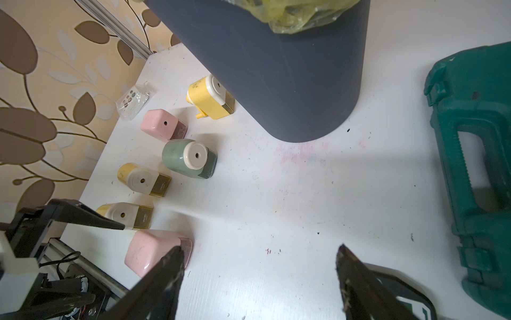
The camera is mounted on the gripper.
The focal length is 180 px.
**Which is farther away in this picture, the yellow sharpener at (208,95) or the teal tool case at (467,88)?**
the yellow sharpener

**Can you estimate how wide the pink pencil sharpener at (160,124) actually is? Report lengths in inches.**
2.4 inches

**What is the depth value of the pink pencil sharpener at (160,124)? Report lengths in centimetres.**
40.8 centimetres

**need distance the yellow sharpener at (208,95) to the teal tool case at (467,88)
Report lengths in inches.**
14.4 inches

